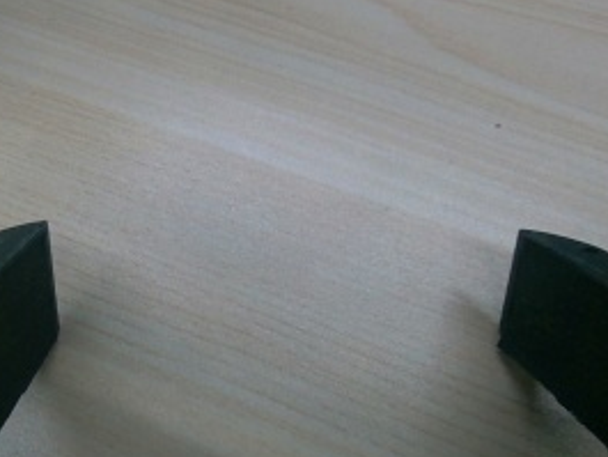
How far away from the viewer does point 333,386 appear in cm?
8.1

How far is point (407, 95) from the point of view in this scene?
112 mm

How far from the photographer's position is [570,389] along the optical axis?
0.227 ft

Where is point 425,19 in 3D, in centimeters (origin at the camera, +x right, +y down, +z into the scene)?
(2.9, -5.1, 12.5)

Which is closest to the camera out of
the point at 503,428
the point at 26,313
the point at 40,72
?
the point at 26,313

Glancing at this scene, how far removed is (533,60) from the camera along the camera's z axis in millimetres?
122

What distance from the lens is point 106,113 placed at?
0.099 metres

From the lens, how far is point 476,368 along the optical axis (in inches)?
3.37

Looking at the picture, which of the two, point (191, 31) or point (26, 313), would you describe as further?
point (191, 31)

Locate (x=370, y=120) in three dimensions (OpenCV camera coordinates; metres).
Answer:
(0.014, -0.023, 0.107)

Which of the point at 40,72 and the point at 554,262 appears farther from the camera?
the point at 40,72

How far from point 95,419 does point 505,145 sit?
3.67 inches

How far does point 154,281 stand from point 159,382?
17mm

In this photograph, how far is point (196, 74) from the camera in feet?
0.352

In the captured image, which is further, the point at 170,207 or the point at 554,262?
the point at 170,207

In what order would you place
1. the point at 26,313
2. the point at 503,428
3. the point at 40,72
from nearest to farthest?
the point at 26,313 → the point at 503,428 → the point at 40,72

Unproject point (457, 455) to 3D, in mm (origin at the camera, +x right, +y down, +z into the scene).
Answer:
(22, 34, 79)

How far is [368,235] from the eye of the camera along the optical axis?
0.094 metres

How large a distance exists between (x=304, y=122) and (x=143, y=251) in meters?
0.043

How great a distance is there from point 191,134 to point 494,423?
7.4 cm

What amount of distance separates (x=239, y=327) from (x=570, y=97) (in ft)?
0.292

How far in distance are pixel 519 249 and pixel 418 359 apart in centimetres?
2.4

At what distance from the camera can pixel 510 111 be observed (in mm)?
114
